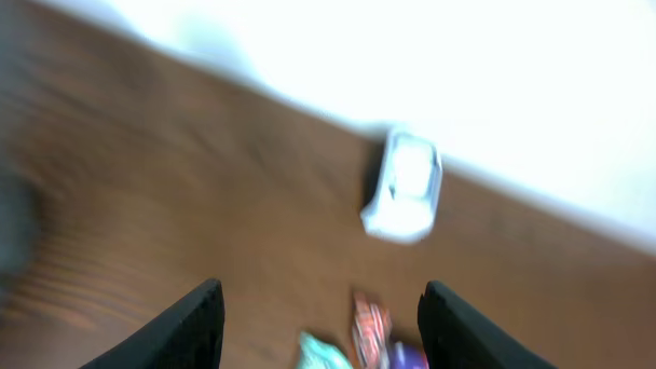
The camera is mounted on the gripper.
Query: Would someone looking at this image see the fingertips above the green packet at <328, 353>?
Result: Yes.
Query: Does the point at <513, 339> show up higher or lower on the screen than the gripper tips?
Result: The point at <513, 339> is lower in the photo.
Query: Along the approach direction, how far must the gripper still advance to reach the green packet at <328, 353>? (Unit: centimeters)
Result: Something like 21.4 centimeters.
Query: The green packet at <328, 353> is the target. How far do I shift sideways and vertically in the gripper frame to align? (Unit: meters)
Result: Go 0.011 meters to the right and 0.307 meters down.
